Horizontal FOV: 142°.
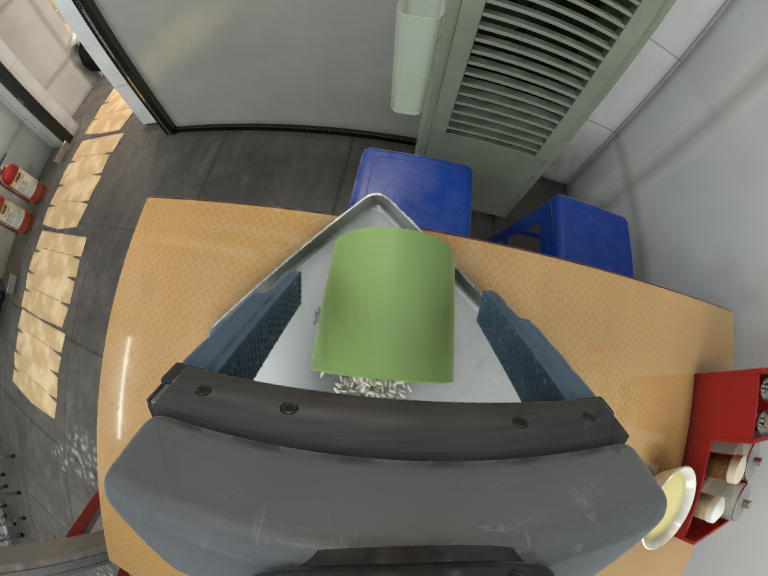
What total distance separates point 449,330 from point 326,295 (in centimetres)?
9.1

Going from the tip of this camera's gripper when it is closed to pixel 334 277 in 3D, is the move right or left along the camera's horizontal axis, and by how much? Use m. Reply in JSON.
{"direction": "left", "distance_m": 0.040}

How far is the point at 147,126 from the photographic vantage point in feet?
3.970

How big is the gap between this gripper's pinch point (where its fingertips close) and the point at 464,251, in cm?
14.3

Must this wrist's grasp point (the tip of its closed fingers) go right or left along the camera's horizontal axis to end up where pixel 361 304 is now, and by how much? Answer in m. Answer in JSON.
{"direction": "left", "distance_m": 0.020}

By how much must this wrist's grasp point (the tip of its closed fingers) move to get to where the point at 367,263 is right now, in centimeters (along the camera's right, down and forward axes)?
(-1.6, -2.2, -0.4)

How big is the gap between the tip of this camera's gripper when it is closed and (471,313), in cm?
12.4

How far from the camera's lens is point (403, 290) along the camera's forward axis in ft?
0.643

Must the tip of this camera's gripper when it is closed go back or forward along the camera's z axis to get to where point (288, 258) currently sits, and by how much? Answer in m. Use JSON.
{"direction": "forward", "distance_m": 0.075}

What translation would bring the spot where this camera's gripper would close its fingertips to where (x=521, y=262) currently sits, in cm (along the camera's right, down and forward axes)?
(14.6, -3.4, 11.0)

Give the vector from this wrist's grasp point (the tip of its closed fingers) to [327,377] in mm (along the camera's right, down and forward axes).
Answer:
(-59, 78, 72)

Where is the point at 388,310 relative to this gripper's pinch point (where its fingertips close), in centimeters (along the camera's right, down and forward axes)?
(-0.3, 0.8, -1.7)

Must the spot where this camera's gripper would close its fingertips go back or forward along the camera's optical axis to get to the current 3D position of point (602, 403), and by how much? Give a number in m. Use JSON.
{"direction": "back", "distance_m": 0.132}

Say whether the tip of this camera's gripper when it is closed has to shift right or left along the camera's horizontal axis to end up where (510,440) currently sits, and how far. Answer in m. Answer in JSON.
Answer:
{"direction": "right", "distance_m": 0.025}

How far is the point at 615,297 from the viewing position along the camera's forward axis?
314mm

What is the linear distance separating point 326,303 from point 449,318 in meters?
0.087

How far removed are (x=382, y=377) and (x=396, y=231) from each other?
0.097m

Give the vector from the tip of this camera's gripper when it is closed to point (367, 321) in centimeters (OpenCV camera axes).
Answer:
(-1.5, 1.5, -1.8)

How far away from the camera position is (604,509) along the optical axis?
0.041 meters

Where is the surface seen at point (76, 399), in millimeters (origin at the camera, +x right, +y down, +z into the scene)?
(-1439, 522, 866)
